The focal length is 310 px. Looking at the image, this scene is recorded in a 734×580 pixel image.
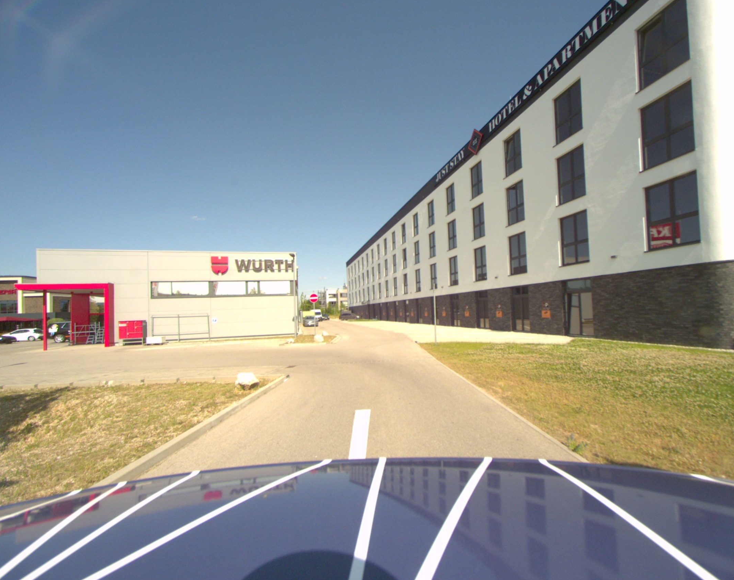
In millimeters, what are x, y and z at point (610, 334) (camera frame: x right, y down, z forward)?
(10682, 1964, 12992)

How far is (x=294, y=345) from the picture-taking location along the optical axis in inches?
698

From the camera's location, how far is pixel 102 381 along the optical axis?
11.1 metres

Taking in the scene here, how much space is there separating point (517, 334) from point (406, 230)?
22484mm

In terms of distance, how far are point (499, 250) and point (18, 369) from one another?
2606cm

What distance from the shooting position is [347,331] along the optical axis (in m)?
28.6

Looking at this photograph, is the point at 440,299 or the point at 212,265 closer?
the point at 212,265

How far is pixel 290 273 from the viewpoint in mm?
25199

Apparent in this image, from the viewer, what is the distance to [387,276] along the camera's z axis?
46.8m

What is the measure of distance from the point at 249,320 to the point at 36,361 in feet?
36.5

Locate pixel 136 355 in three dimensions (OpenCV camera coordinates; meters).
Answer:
(-12.65, 3.60, 17.76)

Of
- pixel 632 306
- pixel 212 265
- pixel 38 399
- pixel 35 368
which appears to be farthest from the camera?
pixel 212 265

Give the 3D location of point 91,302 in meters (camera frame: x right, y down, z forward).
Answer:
(-21.95, 1.04, 26.15)

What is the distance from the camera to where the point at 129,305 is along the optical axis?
22.7m

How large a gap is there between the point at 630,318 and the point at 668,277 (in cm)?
211

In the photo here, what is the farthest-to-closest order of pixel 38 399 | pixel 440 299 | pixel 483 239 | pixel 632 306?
pixel 440 299 → pixel 483 239 → pixel 632 306 → pixel 38 399

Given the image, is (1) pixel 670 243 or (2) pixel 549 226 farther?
(2) pixel 549 226

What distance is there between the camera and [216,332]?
23795mm

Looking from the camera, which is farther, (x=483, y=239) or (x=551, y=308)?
(x=483, y=239)

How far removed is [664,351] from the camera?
33.5 ft

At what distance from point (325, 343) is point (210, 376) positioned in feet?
25.7

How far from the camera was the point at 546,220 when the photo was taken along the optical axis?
16.6m

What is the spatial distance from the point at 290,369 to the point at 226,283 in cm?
1539
